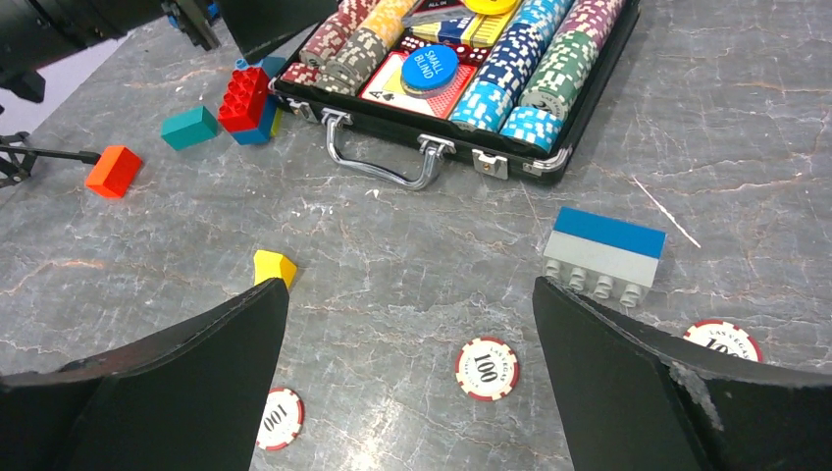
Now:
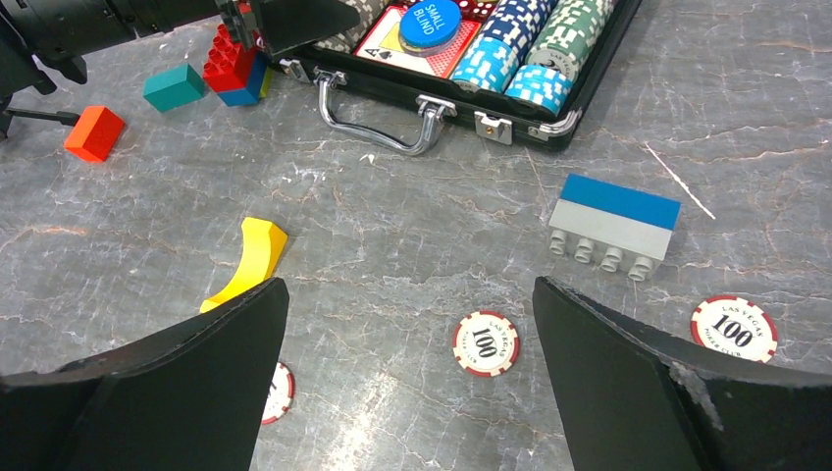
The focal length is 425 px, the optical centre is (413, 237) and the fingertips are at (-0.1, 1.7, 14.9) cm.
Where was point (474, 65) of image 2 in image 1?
[471, 106]
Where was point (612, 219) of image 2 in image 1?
[603, 249]
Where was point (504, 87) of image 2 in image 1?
[499, 127]
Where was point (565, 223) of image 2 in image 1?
[559, 253]
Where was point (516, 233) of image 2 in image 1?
[514, 262]
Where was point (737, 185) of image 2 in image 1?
[719, 216]
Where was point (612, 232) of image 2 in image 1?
[603, 261]
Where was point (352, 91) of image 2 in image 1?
[358, 130]
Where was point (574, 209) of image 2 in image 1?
[567, 240]
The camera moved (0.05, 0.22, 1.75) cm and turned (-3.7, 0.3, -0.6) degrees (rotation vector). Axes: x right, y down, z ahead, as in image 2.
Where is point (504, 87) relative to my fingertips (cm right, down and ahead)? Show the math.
In image 1: (499, 127)
Lens distortion: small
With the camera's turn undone = (499, 127) rotated by (3.7, -0.3, 0.6) degrees = (500, 98)
Parallax in y = 98 − 87 = 11 px
Pixels from centre = 98 − 237 = -139 px
Depth = (focal length × move down − pixels from centre × move ahead) ÷ parallax = (425 × 0.22 − (-139) × 1.75) ÷ 11 = (93.5 − (-243.25)) ÷ 11 = 336.75 ÷ 11 = 30.6 cm
Right of the camera = (x − centre x) × depth ÷ focal length = (504 − 413) × 30.6 ÷ 425 = 6.6 cm
Down from the camera = (y − centre y) × depth ÷ focal length = (87 − 237) × 30.6 ÷ 425 = -10.8 cm
From the fingertips = (right, down, depth) − fingertips = (6.6, -10.8, 30.6) − (-0.1, 1.7, 14.9) = (6.7, -12.5, 15.7) cm
Between the fingers? no
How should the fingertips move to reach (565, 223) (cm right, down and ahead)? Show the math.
In image 1: (559, 253)
Lens distortion: small
With the camera's turn undone = (559, 253) rotated by (3.7, -0.3, 0.6) degrees = (556, 227)
Parallax in x = 556 − 565 = -9 px, too small to triangulate
Depth by eye ≈ 24.9 cm
Right of the camera = (x − centre x) × depth ÷ focal length = (565 − 413) × 24.9 ÷ 425 = 8.9 cm
Down from the camera = (y − centre y) × depth ÷ focal length = (223 − 237) × 24.9 ÷ 425 = -0.8 cm
From the fingertips = (right, down, depth) − fingertips = (8.9, -0.8, 24.9) − (-0.1, 1.7, 14.9) = (9.0, -2.5, 10.0) cm
Between the fingers? no
